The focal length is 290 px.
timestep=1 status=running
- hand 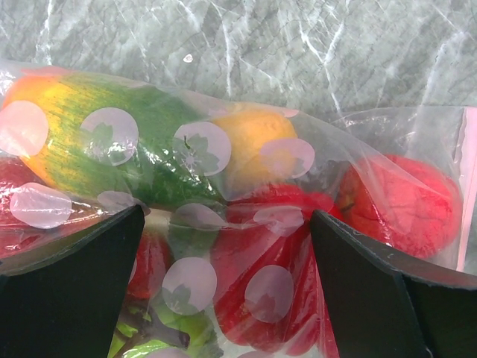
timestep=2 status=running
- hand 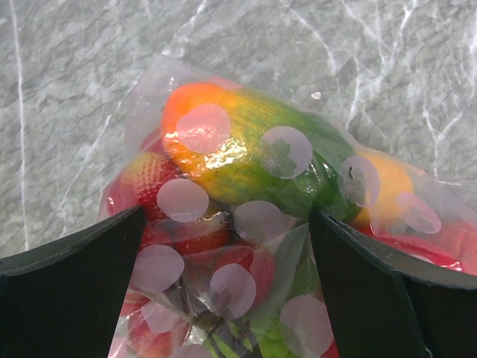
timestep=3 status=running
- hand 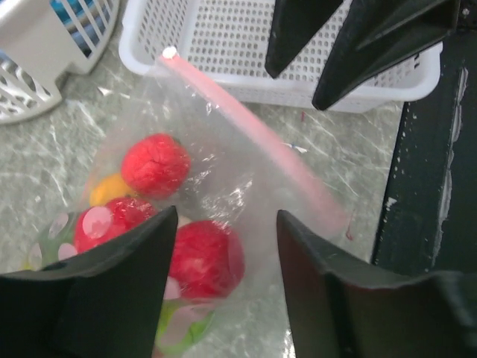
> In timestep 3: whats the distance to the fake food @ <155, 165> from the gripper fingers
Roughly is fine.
16 cm, roughly.
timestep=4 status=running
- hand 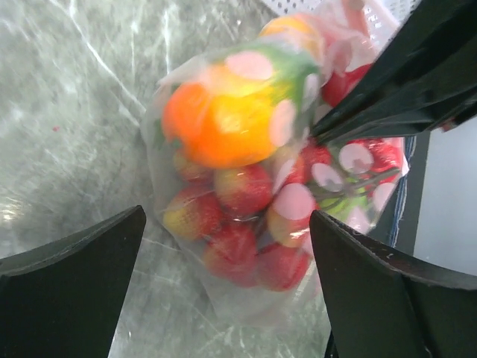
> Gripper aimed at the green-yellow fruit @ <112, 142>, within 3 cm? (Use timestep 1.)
no
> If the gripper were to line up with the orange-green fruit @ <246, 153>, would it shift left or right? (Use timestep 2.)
I'd say right.
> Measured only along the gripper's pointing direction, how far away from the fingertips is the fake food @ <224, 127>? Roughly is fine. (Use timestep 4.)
3 cm.
